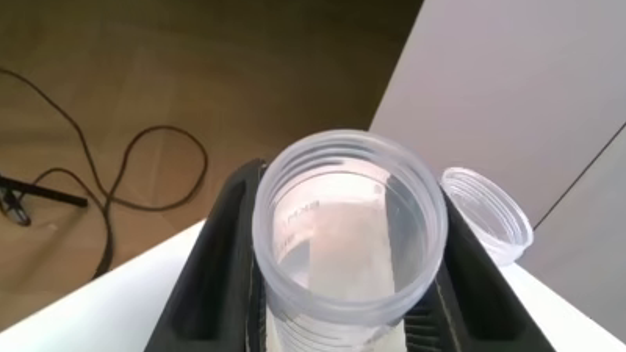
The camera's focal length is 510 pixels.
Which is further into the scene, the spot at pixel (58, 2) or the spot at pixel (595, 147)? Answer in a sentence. In terms of distance to the camera, between the spot at pixel (58, 2) and the spot at pixel (595, 147) the larger belongs to the spot at pixel (58, 2).
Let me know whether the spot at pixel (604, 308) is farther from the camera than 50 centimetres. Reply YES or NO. YES.
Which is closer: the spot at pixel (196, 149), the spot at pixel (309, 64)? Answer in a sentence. The nearer to the camera, of the spot at pixel (196, 149) and the spot at pixel (309, 64), is the spot at pixel (196, 149).
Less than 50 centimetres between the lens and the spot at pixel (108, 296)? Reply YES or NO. YES.
